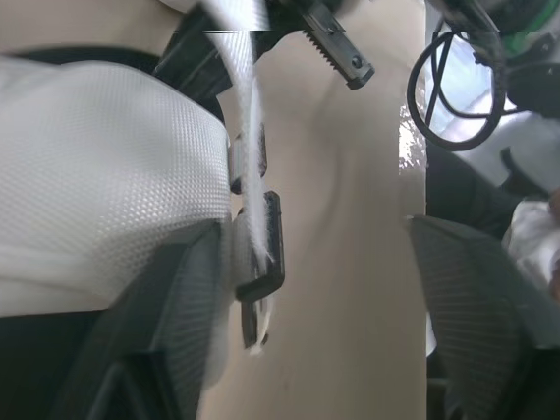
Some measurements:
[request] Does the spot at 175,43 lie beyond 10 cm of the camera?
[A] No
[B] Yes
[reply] [B] Yes
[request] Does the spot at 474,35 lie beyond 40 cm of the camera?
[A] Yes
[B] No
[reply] [B] No
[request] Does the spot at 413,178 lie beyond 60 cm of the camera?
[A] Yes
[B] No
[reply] [B] No
